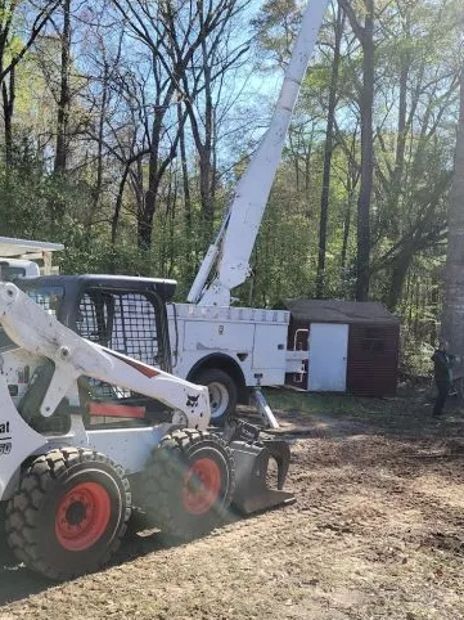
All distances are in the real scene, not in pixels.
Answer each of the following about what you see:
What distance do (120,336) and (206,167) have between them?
57.6ft

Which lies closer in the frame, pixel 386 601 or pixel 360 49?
pixel 386 601

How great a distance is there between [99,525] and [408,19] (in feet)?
78.4

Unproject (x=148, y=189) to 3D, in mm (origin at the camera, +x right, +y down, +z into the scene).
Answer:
(-2907, -4175, 24289)

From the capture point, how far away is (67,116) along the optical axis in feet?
75.2

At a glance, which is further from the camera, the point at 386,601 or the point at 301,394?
the point at 301,394

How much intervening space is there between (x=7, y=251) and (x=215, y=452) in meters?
3.59

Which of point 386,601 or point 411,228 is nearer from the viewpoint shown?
point 386,601

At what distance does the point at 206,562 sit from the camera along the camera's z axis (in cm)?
515

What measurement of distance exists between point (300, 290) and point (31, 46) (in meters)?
11.7

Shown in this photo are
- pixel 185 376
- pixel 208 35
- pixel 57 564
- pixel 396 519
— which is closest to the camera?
pixel 57 564

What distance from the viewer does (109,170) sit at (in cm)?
2596

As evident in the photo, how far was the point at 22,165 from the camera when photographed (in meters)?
20.2

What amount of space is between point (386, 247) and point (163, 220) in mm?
7937

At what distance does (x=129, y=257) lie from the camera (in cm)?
1915

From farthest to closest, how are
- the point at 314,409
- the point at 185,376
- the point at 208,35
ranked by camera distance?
the point at 208,35 → the point at 314,409 → the point at 185,376

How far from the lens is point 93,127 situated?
78.6 ft

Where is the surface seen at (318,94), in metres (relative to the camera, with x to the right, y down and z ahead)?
(3.28, -8.21, 26.81)

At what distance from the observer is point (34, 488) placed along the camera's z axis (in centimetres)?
446

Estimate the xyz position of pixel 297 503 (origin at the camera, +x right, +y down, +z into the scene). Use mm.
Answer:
(645, 1904, 6844)

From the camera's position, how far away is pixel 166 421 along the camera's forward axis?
19.8 ft

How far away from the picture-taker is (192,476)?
5.64 metres

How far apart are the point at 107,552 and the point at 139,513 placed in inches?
44.8
